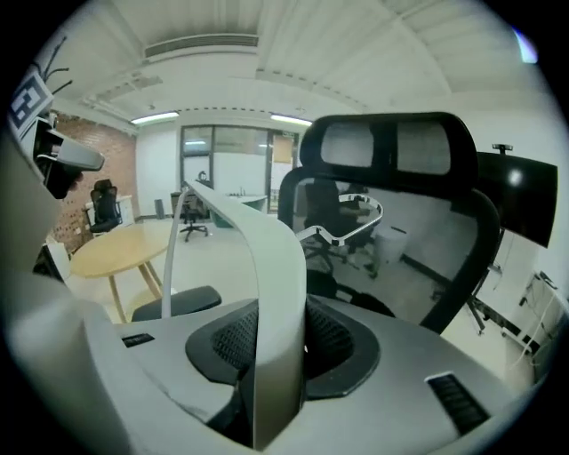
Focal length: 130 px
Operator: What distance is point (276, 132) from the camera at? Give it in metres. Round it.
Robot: Approx. 4.7 metres
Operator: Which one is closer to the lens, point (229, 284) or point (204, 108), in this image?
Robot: Point (229, 284)
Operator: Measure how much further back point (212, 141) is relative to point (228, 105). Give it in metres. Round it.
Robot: Approx. 0.9 metres
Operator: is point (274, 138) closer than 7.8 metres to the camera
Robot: Yes
